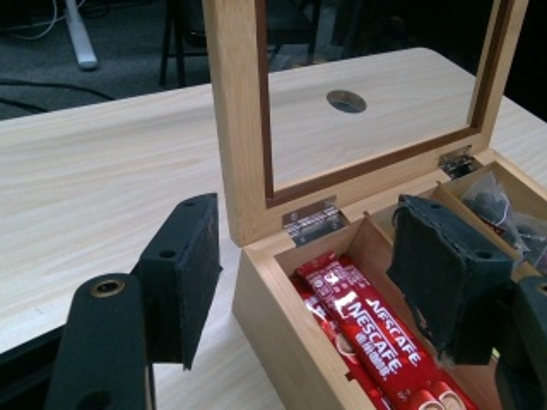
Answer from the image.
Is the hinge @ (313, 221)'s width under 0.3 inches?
no
